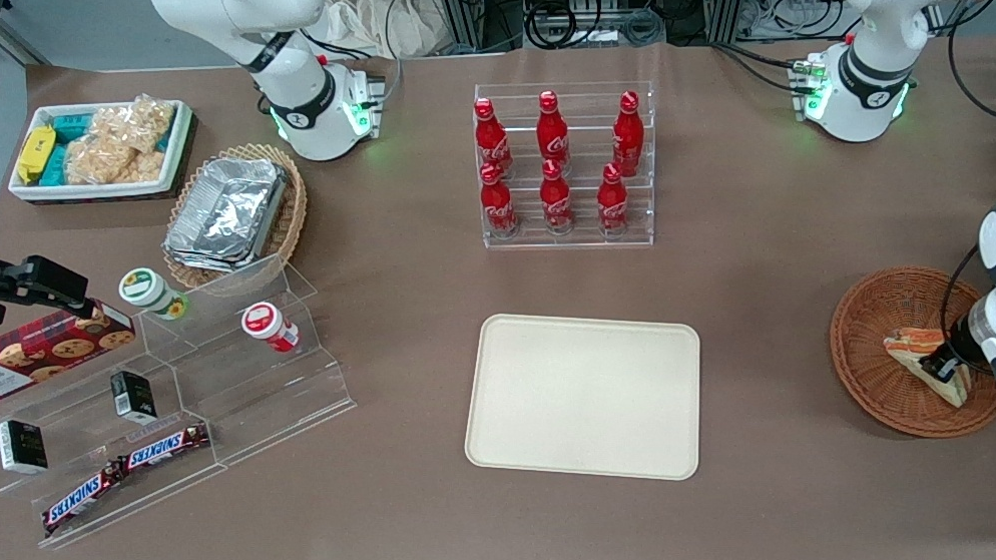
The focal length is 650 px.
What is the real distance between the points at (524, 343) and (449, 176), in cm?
38.0
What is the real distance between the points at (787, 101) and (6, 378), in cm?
138.8
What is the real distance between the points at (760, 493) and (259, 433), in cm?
82.1
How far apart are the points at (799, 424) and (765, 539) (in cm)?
19.1
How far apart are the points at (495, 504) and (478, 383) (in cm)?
20.1
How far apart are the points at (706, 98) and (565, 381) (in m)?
0.64
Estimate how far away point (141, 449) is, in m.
1.03
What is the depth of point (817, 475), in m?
1.02
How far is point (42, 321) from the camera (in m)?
0.92
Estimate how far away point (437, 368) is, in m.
1.12
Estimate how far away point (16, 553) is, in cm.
103.0
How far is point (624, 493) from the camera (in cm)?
102.8
